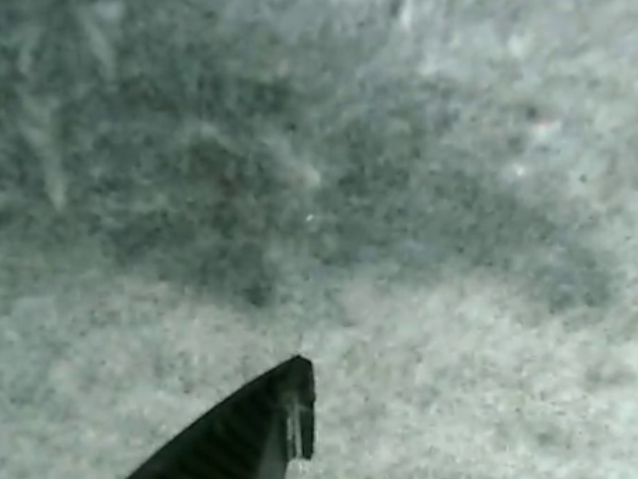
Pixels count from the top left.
What's the distance between point (227, 462) and point (279, 261) (inches)? A rough figure will do. Number only. Answer: 2
is point (47, 421) closer than 3 inches to the camera Answer: No.
Quick one: point (279, 261) nearer the lens than point (227, 462)? Answer: No.
Point (247, 417) — depth (inches)? A rough figure will do. Number only. Answer: 4
Distance, point (618, 245) to point (476, 72) (inches)? A rough figure will do. Number only. Answer: 2
At what distance from the camera does point (618, 245) appear (inches)? A rough figure will do. Number only. Answer: 5
How far off is point (561, 124) from whoever took this picture (inches)? A rough figure will do. Number only. Answer: 5
From this vantage point, how far off is point (476, 72) (inches)? A rough figure will do. Number only. Answer: 5
